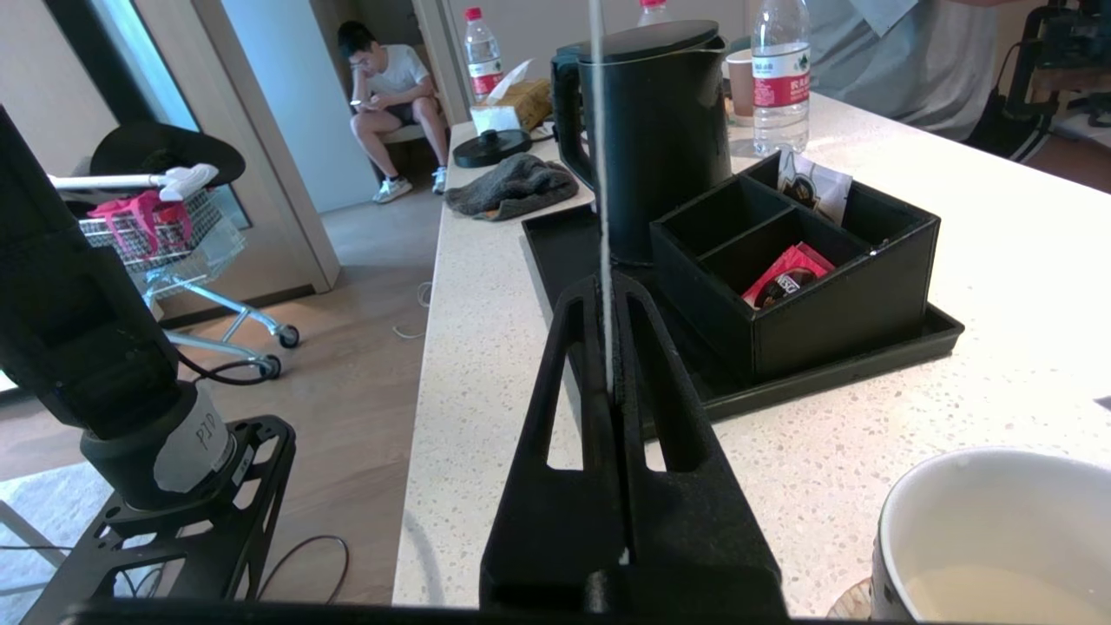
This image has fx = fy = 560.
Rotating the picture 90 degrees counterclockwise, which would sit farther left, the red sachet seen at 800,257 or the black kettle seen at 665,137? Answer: The black kettle.
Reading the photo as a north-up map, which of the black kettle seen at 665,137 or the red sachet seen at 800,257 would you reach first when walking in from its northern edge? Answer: The black kettle.
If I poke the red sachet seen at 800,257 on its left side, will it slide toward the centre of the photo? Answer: No.
